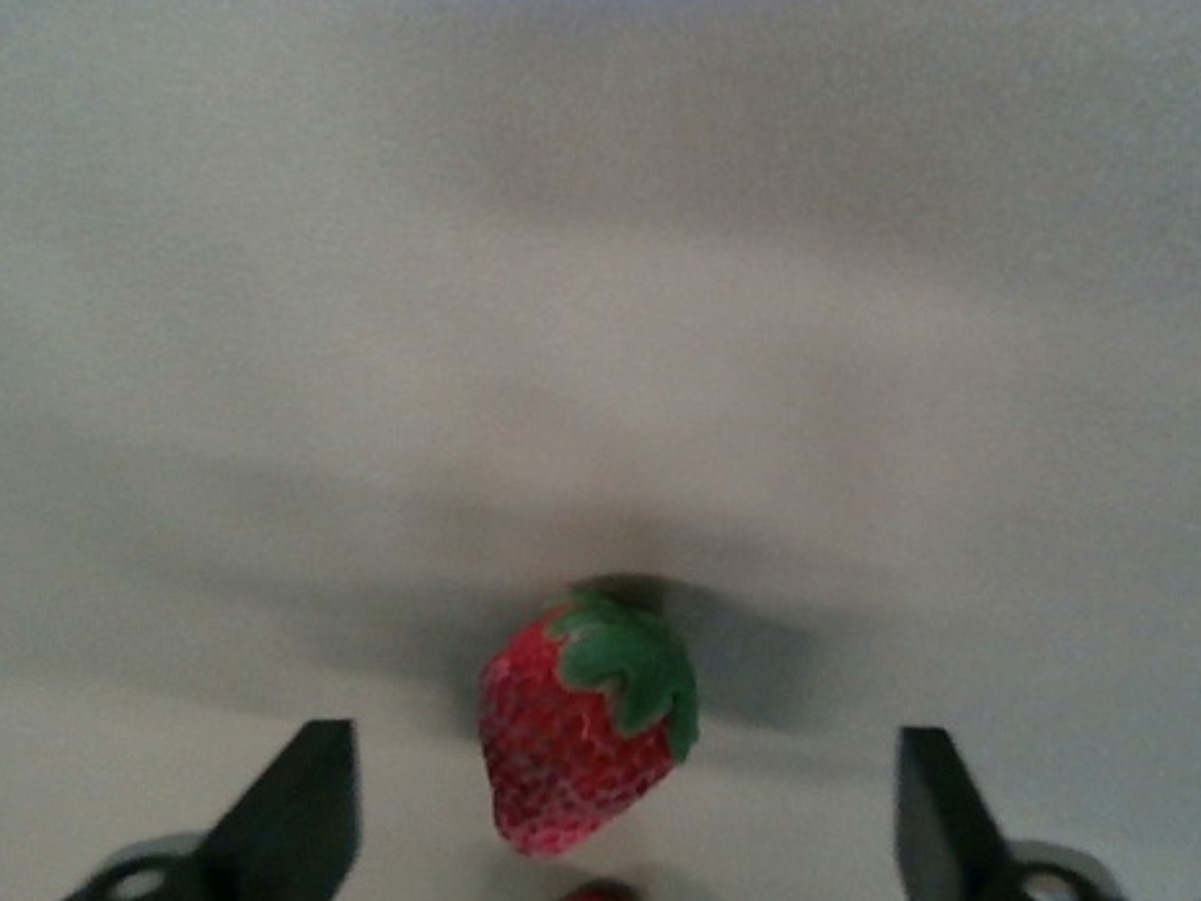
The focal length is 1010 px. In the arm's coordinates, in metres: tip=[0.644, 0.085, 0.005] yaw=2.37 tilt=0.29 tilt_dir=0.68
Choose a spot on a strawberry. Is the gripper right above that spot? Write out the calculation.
Strawberry: at (588, 695)
Going straight down, the gripper lands at: (636, 754)
Offset right in the picture ≈ -0.004 m
Offset up in the picture ≈ 0.026 m
Picture right, in the arm's axes = (cos(yaw), sin(yaw)) = (cos(2.37), sin(2.37)) = (-0.717, 0.697)
Picture up, in the arm's axes = (-sin(yaw), cos(yaw)) = (-0.697, -0.717)
Move = offset right × picture right + offset up × picture up = -0.004 × (-0.717, 0.697) + 0.026 × (-0.697, -0.717) = (-0.015, -0.021) m
New position = tip + move = (0.644, 0.085) + (-0.015, -0.021) = (0.629, 0.064) m
Distance to move = √((-0.015)² + (-0.021)²) = 0.026 m
Lined up (within 0.02 m)? 0.026 ≥ 0.02, so no
